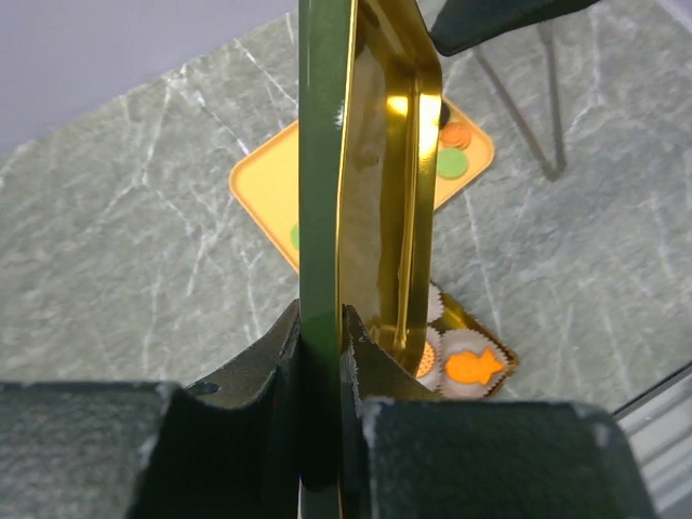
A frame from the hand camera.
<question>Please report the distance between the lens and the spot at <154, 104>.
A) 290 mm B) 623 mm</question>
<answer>B</answer>
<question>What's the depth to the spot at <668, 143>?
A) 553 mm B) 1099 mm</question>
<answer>A</answer>
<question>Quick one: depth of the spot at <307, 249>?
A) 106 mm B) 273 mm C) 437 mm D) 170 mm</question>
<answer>A</answer>
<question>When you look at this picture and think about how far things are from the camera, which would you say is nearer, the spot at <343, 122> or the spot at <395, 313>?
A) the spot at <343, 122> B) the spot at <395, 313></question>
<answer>A</answer>
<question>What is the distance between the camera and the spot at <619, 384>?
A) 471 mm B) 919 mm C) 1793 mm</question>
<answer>A</answer>
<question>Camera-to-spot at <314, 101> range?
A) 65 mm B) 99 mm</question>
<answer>B</answer>
